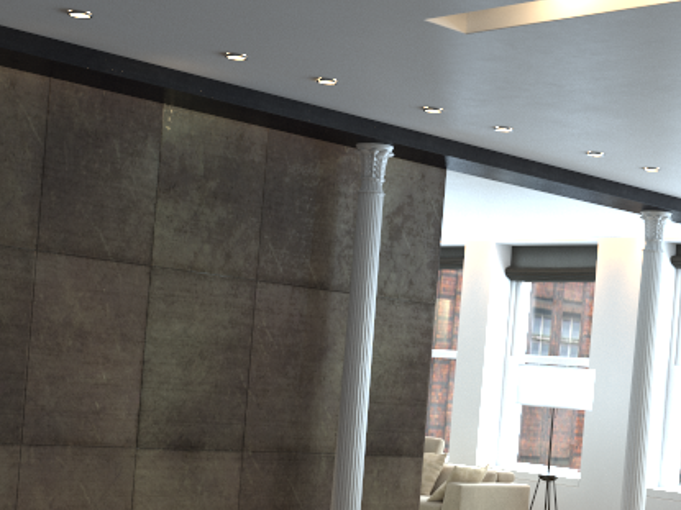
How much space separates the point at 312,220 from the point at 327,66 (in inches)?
69.4

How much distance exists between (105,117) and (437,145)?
84.7 inches

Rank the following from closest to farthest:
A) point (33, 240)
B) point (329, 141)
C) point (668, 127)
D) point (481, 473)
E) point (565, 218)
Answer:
point (33, 240), point (668, 127), point (329, 141), point (565, 218), point (481, 473)

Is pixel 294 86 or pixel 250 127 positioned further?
pixel 250 127

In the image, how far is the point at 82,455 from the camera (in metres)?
7.73

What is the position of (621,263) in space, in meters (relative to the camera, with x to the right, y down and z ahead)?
(2.69, 0.08, 13.91)

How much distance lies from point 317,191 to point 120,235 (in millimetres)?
1455

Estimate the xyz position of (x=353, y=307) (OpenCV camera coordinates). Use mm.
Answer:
(80, 318, 8767)

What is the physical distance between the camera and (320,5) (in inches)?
240

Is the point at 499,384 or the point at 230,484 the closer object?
the point at 230,484

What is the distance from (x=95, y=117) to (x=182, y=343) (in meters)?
1.34

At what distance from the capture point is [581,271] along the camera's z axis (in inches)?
571

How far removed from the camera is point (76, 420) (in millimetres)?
7707

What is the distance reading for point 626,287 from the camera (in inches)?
545

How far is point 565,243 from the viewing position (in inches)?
576

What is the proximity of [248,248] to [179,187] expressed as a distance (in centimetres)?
60

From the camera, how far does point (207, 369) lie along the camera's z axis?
8307 millimetres

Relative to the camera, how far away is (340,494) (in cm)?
865

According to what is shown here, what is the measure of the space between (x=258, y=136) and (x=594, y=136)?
1.96m

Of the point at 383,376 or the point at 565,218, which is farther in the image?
the point at 565,218

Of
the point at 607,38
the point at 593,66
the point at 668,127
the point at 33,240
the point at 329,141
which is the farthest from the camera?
the point at 329,141

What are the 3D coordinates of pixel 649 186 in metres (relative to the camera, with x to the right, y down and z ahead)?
(2.18, -0.48, 10.29)

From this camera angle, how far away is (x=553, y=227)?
1329cm
